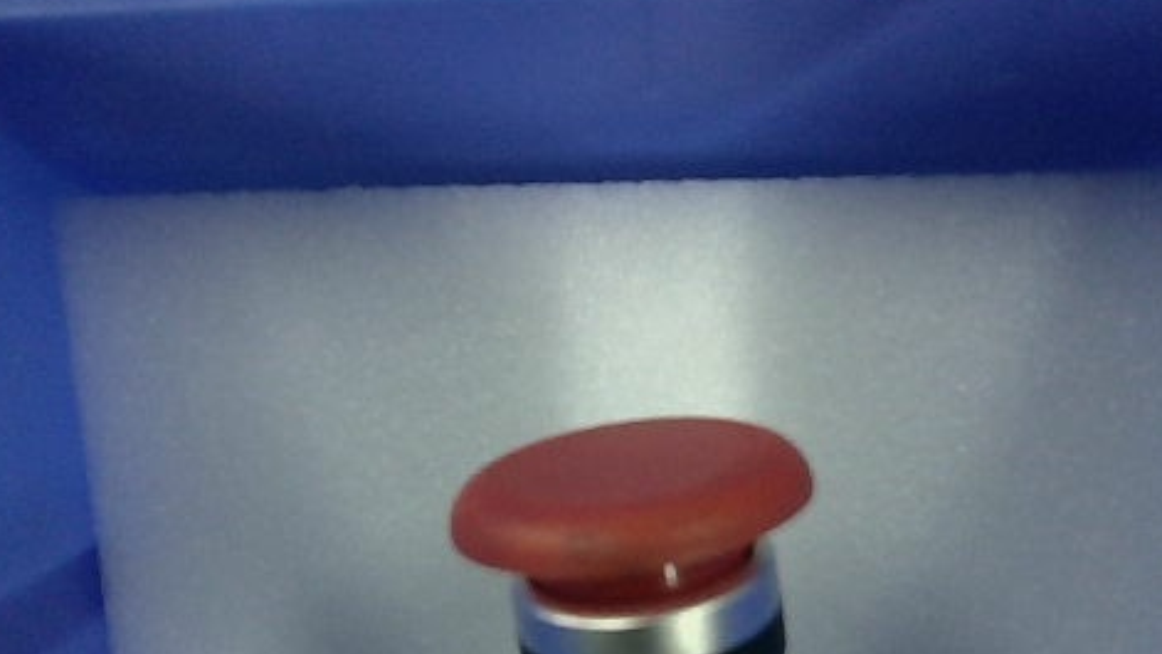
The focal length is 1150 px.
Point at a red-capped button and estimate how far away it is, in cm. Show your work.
Pixel: (625, 514)
Opposite edges: (452, 513), (795, 513)
Apparent span = 795 - 452 = 343 px
Physical span ≈ 4.0 cm
Depth = focal length * physical span / apparent span = 1150 * 4.0 / 343 = 13.4 cm
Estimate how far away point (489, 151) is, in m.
0.18
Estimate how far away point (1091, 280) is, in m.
0.18
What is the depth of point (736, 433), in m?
0.14
